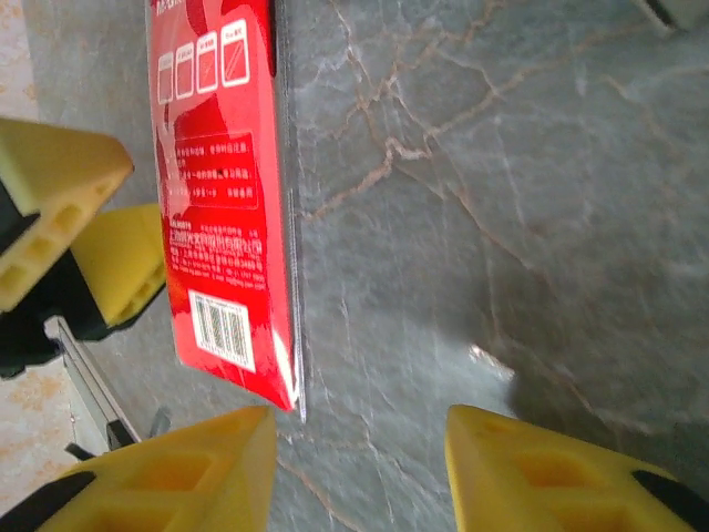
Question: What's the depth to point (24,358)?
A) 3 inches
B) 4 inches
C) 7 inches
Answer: C)

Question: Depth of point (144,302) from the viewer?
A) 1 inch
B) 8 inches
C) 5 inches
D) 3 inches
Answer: B)

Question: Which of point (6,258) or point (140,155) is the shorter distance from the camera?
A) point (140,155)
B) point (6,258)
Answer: B)

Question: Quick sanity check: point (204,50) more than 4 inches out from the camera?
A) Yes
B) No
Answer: A)

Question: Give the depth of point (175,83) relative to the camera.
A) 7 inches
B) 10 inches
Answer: A)

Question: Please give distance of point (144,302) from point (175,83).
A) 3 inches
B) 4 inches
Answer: B)

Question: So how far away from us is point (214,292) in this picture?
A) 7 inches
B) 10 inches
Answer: A)

